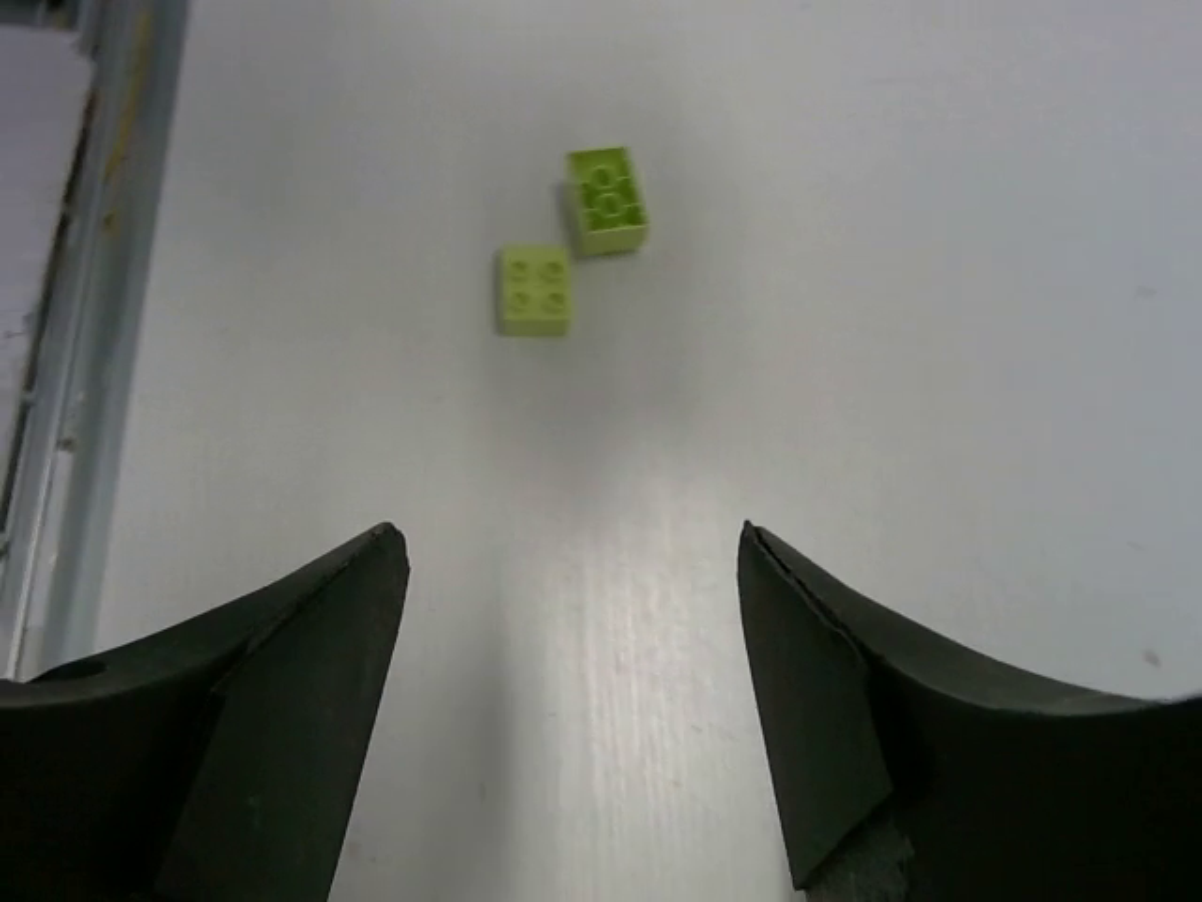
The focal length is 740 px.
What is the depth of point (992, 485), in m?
0.370
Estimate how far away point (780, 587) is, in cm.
12.0
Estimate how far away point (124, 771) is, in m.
0.063
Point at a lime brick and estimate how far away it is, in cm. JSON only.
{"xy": [607, 198], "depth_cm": 36.1}
